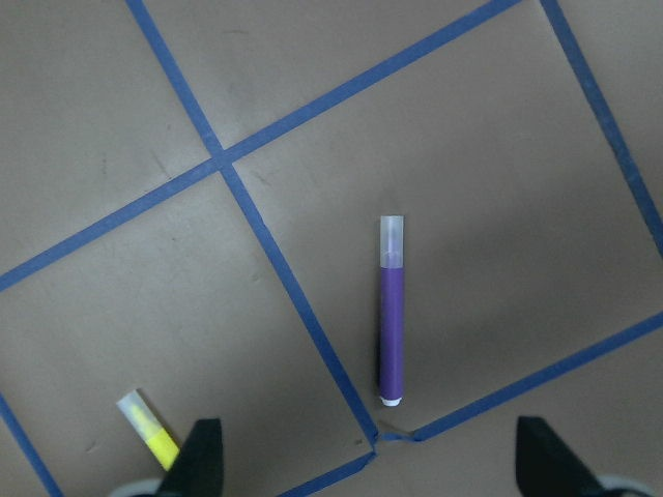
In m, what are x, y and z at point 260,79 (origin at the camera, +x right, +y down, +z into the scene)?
(-0.047, -0.106, 0.300)

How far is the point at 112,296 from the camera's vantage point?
0.32 meters

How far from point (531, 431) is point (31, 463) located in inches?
13.70

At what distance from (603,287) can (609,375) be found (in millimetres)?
57

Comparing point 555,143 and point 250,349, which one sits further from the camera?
point 250,349

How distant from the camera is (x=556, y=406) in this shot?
1.002 ft

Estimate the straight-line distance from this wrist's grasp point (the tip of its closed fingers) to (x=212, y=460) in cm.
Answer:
5.4

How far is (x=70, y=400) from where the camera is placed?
0.33m

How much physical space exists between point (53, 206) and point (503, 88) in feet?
0.98

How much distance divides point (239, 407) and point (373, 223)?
5.96 inches

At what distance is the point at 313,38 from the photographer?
0.30 m

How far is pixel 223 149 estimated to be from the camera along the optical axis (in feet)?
1.00

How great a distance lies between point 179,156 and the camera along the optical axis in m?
0.31

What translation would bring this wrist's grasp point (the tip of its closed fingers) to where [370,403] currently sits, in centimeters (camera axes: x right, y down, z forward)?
(1.1, 4.3, 15.3)

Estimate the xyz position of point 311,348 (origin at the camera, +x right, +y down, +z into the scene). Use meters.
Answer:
(-0.016, 0.066, 0.313)

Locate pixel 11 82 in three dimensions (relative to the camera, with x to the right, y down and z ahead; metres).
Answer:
(-0.211, -0.108, 0.311)

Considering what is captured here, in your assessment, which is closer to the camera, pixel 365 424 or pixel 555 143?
pixel 555 143

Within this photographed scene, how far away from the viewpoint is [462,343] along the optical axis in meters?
0.31

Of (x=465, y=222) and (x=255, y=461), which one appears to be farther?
(x=255, y=461)

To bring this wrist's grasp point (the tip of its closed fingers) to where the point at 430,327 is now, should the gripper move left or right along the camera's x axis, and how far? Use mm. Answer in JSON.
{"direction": "right", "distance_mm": 49}

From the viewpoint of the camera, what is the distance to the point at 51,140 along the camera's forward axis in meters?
0.31

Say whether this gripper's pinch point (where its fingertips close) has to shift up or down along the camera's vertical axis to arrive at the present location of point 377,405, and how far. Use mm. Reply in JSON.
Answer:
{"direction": "down", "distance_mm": 44}

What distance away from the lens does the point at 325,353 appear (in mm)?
313

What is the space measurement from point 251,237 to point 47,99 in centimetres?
16.0

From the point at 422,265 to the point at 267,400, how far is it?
0.14 m
